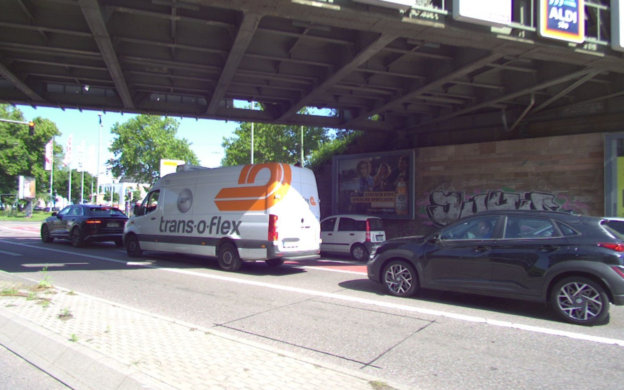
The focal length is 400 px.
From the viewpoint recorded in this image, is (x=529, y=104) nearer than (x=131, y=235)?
No

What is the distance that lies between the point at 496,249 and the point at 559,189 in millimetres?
9523

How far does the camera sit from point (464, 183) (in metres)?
15.6

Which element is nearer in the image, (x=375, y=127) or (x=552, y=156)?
(x=552, y=156)

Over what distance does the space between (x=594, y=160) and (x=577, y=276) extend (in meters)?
9.70

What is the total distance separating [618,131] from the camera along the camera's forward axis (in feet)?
43.0

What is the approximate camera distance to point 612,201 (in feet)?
42.1

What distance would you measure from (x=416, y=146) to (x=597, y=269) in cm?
1344

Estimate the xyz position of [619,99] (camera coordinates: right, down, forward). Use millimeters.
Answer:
(10485, -3178, 14227)

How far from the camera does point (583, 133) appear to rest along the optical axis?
49.3 feet

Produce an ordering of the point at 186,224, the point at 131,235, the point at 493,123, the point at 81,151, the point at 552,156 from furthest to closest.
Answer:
1. the point at 81,151
2. the point at 493,123
3. the point at 552,156
4. the point at 131,235
5. the point at 186,224

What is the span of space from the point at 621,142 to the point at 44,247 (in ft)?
66.8

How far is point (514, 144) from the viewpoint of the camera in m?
14.7

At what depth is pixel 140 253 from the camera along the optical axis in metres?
11.9

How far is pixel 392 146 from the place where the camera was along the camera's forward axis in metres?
18.6

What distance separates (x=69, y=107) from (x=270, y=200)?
9630 mm

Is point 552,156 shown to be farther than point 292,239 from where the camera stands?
Yes

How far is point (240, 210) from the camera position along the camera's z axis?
9382 mm

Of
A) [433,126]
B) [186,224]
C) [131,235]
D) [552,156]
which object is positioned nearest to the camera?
[186,224]

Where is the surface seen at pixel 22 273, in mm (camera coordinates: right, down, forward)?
(-6444, 1701, 8424)

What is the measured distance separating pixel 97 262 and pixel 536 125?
16182mm

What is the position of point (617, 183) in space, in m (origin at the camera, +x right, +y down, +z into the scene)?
(9.38, -0.34, 12.81)

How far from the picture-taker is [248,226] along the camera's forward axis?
920 centimetres
